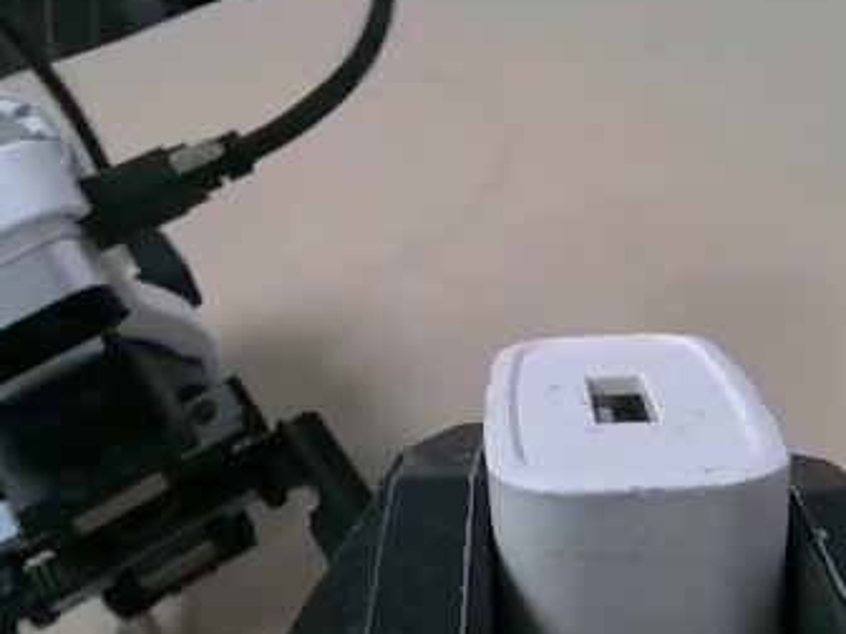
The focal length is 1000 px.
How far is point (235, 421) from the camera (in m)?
0.217
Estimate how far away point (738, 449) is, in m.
0.072
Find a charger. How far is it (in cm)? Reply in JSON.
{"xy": [630, 569], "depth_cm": 6.8}
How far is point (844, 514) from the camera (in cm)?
7.5
